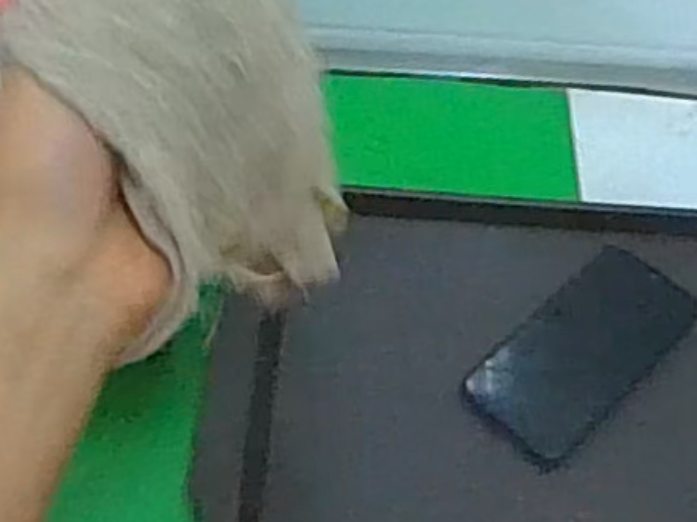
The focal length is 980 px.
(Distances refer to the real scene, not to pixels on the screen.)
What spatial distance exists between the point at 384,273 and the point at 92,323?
0.310 meters

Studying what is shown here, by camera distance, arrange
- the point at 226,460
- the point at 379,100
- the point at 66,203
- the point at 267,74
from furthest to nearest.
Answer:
the point at 379,100 > the point at 226,460 > the point at 267,74 > the point at 66,203

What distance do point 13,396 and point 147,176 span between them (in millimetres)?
81

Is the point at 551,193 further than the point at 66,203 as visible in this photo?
Yes

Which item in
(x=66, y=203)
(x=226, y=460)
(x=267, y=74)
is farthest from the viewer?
(x=226, y=460)

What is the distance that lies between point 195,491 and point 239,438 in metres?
0.035

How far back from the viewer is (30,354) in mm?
320

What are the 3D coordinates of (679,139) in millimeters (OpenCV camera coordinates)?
(268, -99, 780)

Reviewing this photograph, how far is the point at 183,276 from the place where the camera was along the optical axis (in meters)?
0.353

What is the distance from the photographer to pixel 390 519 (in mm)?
552

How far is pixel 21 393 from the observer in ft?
1.049

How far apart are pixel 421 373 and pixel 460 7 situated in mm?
388

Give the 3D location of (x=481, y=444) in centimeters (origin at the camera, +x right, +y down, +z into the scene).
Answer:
(7.8, 10.8, 57.4)

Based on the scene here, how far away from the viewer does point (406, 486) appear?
1.840ft

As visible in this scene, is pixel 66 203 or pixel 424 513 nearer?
pixel 66 203

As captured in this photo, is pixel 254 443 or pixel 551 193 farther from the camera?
pixel 551 193

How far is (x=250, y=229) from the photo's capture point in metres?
0.417

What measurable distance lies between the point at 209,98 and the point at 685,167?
495 millimetres

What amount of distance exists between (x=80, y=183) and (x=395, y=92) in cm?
44.3

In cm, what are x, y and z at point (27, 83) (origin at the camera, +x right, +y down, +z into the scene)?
(-10.1, -5.6, 31.8)

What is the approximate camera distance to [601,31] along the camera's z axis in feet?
2.740

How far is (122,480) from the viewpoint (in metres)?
0.607

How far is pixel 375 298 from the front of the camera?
2.001 ft
